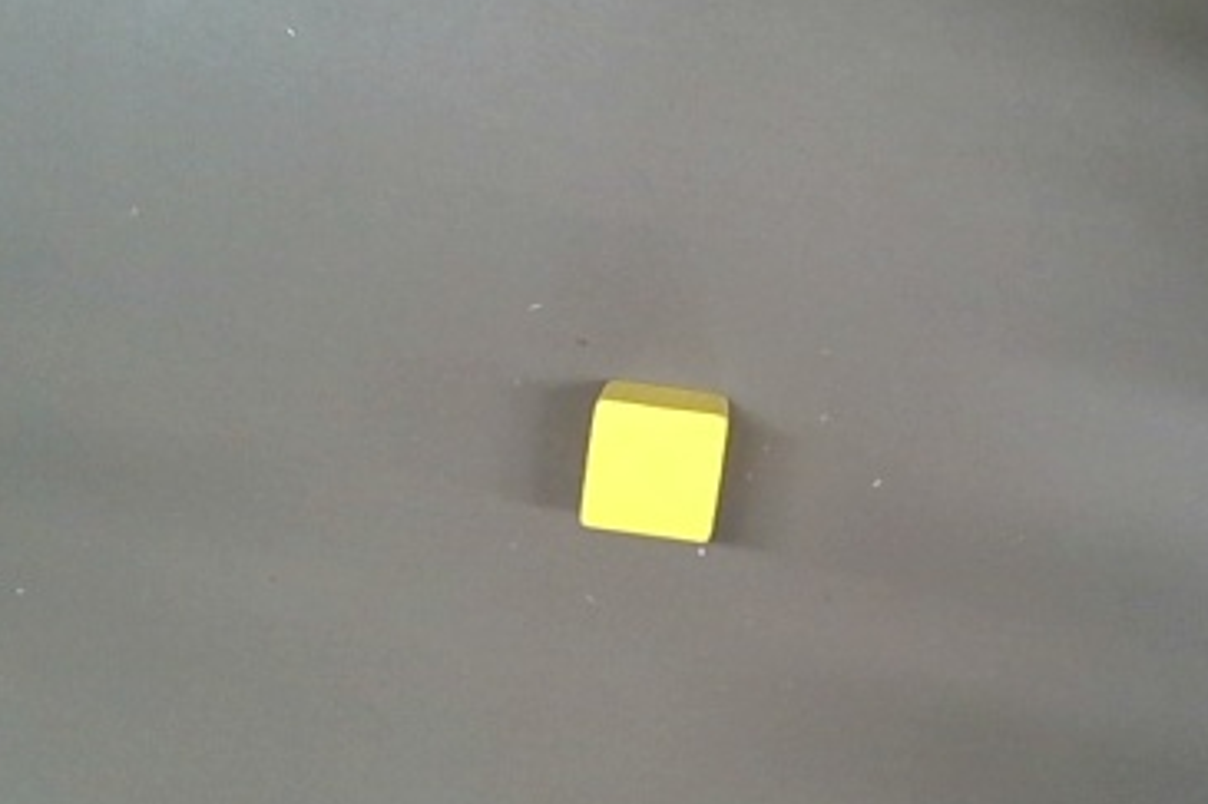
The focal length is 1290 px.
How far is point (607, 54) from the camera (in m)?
0.498
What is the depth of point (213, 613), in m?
0.542
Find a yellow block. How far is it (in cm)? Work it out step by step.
Location: (653, 474)
Opposite edges: (644, 535), (665, 388)
Size in the image = sqrt((665 - 644)^2 + (535 - 388)^2) = 148 px
True size: about 5.7 cm
Distance from the camera = focal length * true size / size in the image = 1290 * 5.7 / 148 = 49.7 cm
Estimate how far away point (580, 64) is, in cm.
49.9
